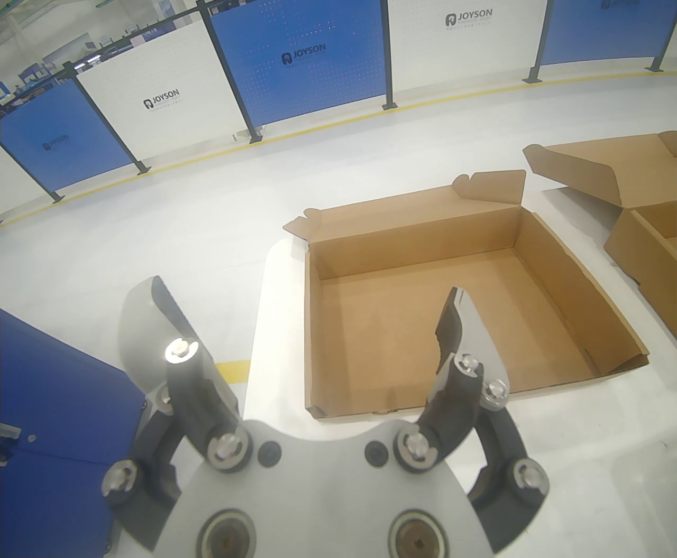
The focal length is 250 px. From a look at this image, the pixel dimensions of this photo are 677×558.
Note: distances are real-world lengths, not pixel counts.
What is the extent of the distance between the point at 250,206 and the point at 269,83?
151.1 cm

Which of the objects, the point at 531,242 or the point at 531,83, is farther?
the point at 531,83

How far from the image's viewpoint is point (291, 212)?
1886mm

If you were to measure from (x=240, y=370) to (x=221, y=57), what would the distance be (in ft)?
9.50

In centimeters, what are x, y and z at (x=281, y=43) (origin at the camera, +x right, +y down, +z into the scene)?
(-44.3, -220.6, 225.3)

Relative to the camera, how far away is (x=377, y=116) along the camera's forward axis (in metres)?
2.67

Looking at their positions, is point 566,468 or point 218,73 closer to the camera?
point 566,468

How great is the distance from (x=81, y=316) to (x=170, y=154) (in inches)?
97.08

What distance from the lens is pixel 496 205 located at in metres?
0.37

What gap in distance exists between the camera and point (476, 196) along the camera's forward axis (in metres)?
0.47

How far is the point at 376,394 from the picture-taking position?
11.67 inches

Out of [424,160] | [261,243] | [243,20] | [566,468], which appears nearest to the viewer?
[566,468]

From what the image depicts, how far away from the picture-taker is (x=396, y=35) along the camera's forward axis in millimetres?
2209

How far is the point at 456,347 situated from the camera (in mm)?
91

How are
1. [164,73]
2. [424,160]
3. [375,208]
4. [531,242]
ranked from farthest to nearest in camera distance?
[164,73] > [424,160] > [375,208] > [531,242]

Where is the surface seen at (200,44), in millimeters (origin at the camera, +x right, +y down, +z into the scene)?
(-1230, -2242, 2256)

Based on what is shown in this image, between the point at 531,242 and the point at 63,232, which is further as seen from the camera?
the point at 63,232

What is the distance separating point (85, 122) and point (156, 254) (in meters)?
2.35

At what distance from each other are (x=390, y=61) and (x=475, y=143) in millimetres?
1301

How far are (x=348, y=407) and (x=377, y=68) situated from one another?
3.14 meters

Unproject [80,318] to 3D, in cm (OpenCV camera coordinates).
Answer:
(-174.4, 27.5, 167.7)

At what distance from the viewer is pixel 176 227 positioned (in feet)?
7.00

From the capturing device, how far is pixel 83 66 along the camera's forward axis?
2.33m
